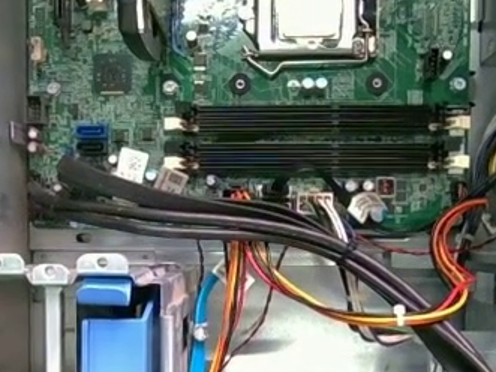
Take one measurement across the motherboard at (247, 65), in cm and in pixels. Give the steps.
Real size ≈ 24.1 cm
Endpoints: (31, 64), (468, 67)
Size in pixels = √((468 - 31)² + (67 - 64)²) = 437 px
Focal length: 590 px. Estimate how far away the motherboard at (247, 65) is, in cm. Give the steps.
Depth = focal length · real size / size in pixels = 590 · 24.1 / 437 = 32.5 cm
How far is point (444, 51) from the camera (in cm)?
31.4
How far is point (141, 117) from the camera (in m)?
0.33
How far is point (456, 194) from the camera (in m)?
0.32
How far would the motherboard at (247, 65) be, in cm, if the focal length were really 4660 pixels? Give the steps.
Depth = focal length · real size / size in pixels = 4660 · 24.1 / 437 = 257.0 cm
